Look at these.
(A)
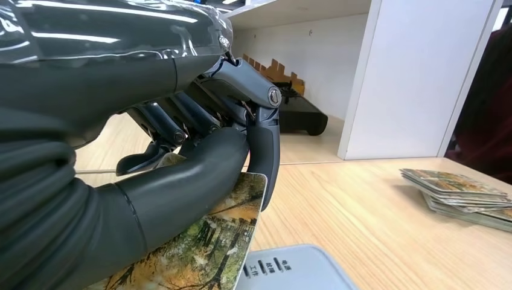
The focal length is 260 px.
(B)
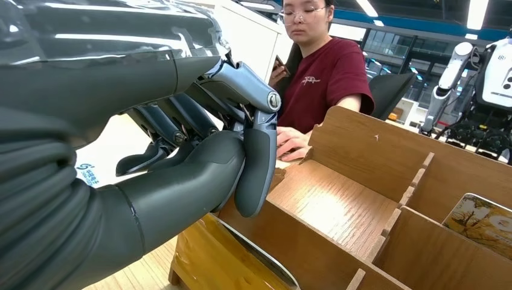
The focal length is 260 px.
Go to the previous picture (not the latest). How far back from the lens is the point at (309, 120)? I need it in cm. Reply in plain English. Maybe 47 cm.
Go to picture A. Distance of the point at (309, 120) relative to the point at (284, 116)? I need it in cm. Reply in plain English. Approximately 5 cm.
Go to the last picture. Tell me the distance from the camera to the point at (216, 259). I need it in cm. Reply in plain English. I'd say 15 cm.
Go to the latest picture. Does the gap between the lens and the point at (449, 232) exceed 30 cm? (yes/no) no
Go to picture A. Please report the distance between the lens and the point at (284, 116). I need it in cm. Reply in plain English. About 46 cm.
